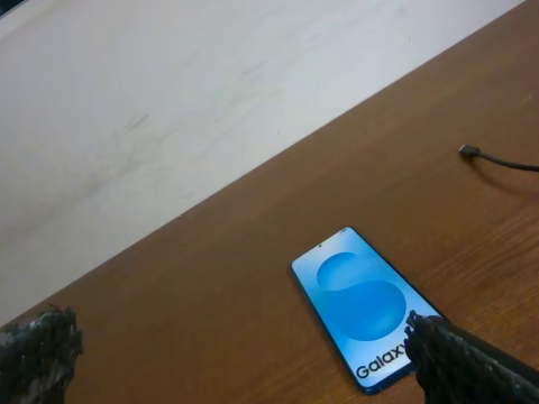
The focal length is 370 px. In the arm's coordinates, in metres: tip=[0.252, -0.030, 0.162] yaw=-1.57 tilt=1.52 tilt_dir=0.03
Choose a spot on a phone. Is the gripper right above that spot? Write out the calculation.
Phone: pixel (364, 297)
Where the gripper would land: below the image
Offset right in the image ~ 0.011 m
Offset up in the image ~ 0.152 m
Image right, in the arm's axes = (cos(yaw), sin(yaw)) = (cos(-1.57), sin(-1.57)) = (0.001, -1.000)
Image up, in the arm's axes = (-sin(yaw), cos(yaw)) = (1.000, 0.001)
Move = offset right * image right + offset up * image up = 0.011 * (0.001, -1.000) + 0.152 * (1.000, 0.001) = (0.152, -0.011) m
Target = tip + move = (0.252, -0.030) + (0.152, -0.011) = (0.404, -0.041) m
Length of the move = sqrt(0.152**2 + (-0.011)**2) = 0.152 m
Lined up (within 0.02 m)? 0.152 >= 0.02, so no
